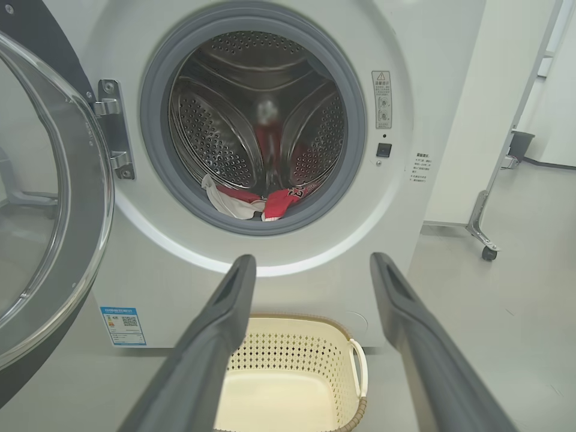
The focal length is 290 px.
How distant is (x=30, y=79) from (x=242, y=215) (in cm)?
31.6

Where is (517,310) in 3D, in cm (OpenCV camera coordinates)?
(70.7, 29.1, 83.3)

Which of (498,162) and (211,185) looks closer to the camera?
(211,185)

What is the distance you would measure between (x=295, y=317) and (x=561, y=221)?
1.845 meters

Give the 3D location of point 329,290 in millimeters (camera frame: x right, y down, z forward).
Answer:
(78, 143, 550)

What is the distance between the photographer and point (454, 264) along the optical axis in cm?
104.1

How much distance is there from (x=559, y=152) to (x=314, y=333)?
340.8cm

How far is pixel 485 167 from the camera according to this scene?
1.083 m

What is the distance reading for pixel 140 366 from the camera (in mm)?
596

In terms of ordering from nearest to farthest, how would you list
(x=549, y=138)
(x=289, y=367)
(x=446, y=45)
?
1. (x=446, y=45)
2. (x=289, y=367)
3. (x=549, y=138)

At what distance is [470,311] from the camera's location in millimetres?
818

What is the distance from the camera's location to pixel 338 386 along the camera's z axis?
0.525 meters

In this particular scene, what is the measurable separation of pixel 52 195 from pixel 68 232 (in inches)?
1.68

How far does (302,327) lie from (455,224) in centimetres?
96.0

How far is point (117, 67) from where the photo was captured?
409 millimetres

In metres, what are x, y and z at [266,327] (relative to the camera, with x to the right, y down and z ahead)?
(-0.041, 0.217, 0.562)

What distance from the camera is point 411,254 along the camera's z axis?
52.0 centimetres

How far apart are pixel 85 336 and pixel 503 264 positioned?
135.9cm

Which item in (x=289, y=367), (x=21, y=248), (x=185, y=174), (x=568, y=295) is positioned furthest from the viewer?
(x=568, y=295)

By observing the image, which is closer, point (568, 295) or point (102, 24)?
point (102, 24)

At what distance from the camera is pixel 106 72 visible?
16.11 inches

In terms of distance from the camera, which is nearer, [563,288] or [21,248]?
[21,248]

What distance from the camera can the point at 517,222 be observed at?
147.1cm
